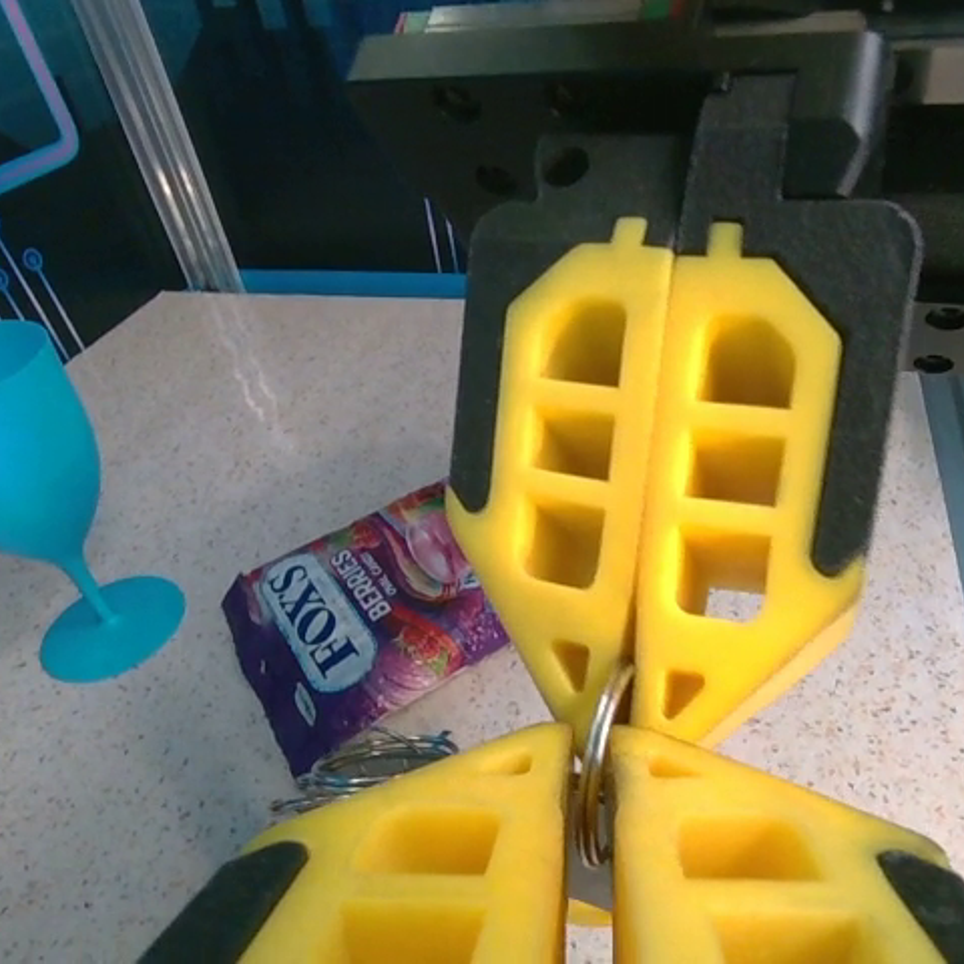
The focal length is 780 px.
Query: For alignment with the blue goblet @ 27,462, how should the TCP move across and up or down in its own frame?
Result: The sideways and vertical offset from the gripper's axis to the blue goblet @ 27,462 is 240 millimeters left and 69 millimeters down.
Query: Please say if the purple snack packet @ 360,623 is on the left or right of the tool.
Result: I'd say left.
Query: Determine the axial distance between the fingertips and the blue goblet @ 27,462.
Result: Approximately 224 millimeters.
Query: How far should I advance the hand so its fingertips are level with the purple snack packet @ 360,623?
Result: The purple snack packet @ 360,623 is 238 millimeters ahead.
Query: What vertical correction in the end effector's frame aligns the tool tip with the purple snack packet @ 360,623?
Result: The TCP, moving up or down in the gripper frame to center on the purple snack packet @ 360,623, needs to go 162 millimeters down.
